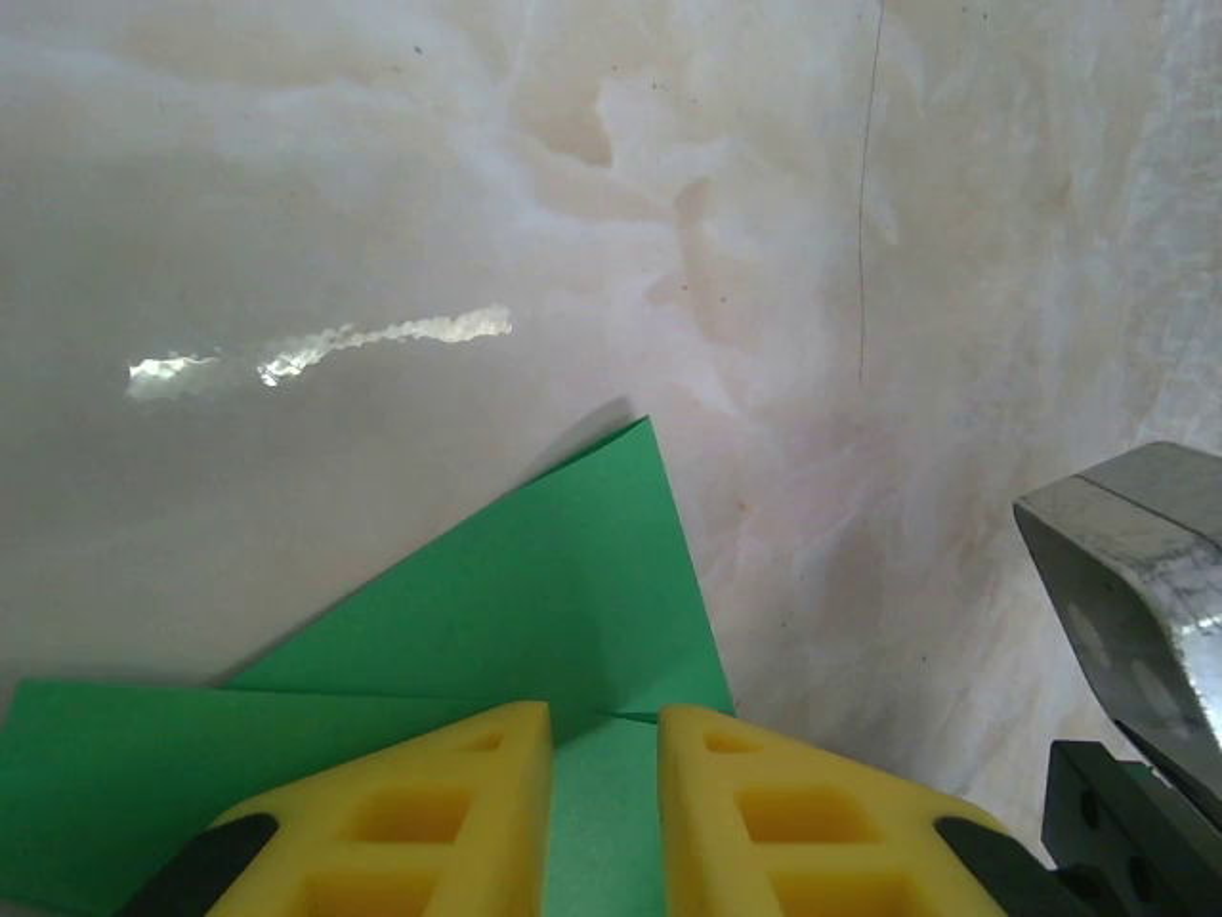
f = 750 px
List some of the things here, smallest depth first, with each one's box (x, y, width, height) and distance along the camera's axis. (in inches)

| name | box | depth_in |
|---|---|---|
| green paper | [0, 682, 664, 235] | 2.5 |
| green paper | [229, 420, 504, 300] | 3.7 |

